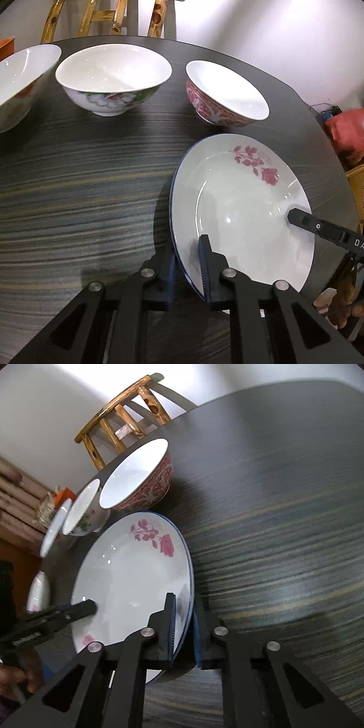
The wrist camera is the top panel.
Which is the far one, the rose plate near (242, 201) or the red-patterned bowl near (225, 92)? The red-patterned bowl is the farther one.
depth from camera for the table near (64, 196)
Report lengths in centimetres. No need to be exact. Estimated at 11 centimetres.
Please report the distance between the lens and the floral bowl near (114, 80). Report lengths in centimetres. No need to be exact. 16 centimetres.
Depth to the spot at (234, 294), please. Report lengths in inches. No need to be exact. I'd say 2 inches.
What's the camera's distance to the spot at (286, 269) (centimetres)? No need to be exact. It's 14 centimetres away.
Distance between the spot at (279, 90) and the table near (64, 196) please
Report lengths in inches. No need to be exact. Around 23 inches.
